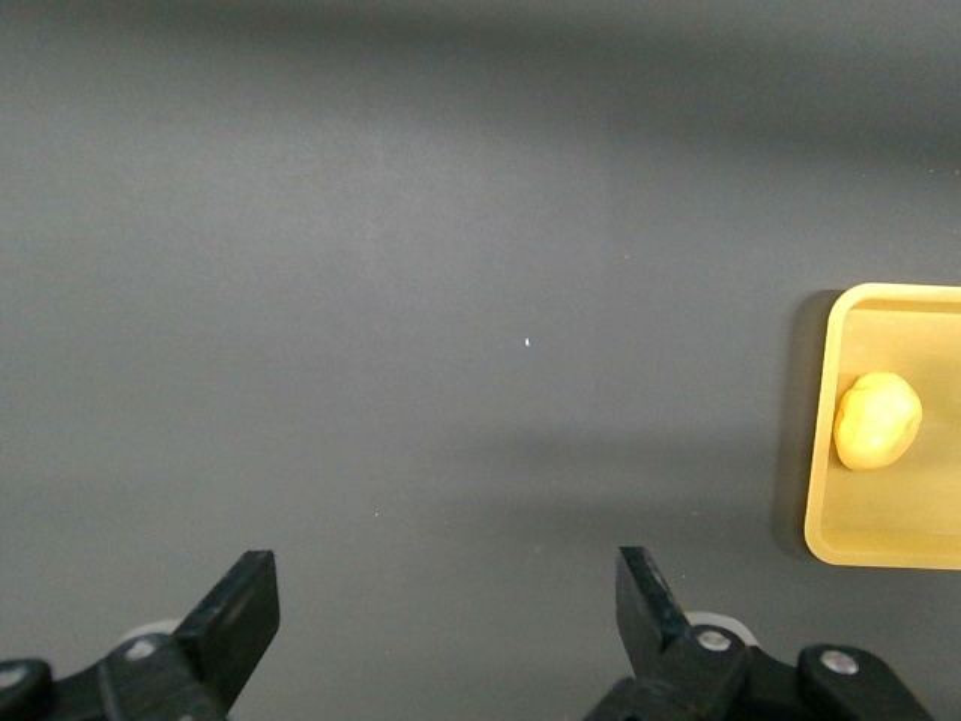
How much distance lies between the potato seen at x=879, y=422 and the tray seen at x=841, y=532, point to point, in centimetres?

12.4

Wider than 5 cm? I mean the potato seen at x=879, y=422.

Yes.

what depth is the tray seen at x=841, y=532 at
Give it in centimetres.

55.9

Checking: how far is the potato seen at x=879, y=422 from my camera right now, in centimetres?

50.5

